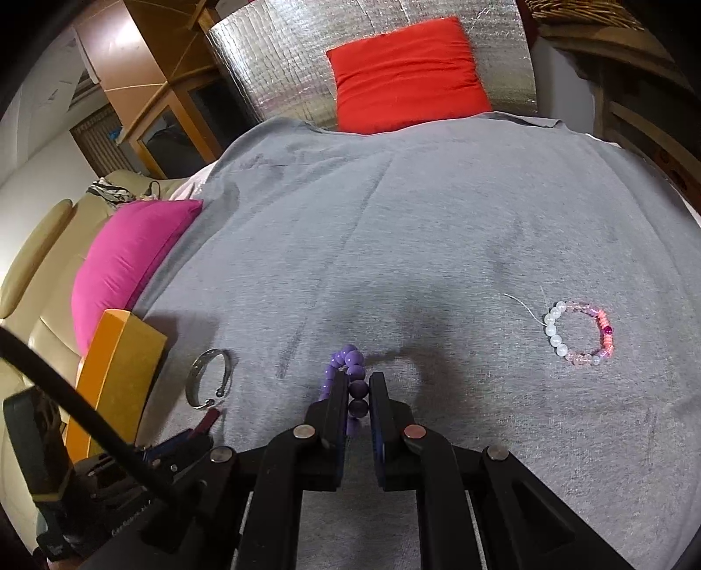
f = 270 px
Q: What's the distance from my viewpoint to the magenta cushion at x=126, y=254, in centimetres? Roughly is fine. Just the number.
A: 36
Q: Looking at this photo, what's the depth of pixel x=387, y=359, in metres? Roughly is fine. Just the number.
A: 0.17
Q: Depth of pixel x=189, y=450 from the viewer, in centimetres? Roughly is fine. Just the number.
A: 15
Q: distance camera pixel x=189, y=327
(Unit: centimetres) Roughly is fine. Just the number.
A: 29
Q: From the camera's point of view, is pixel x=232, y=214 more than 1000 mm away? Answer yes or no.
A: No
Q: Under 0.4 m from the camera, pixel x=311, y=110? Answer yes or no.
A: No
